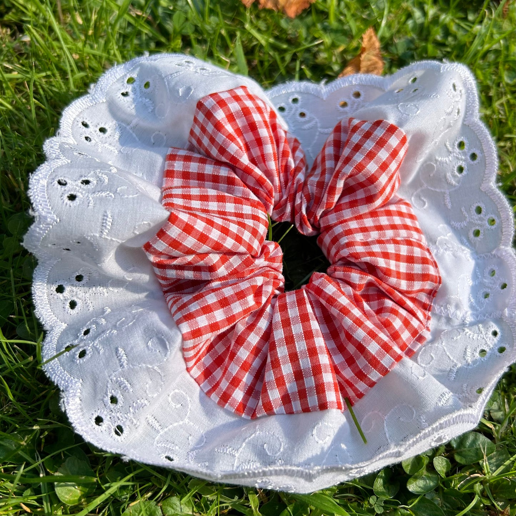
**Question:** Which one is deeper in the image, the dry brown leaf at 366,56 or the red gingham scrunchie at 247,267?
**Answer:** the dry brown leaf

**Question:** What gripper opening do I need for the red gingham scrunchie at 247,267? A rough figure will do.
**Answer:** 11 cm

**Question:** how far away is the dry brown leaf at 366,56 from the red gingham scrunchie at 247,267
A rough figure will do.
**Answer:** 12 cm

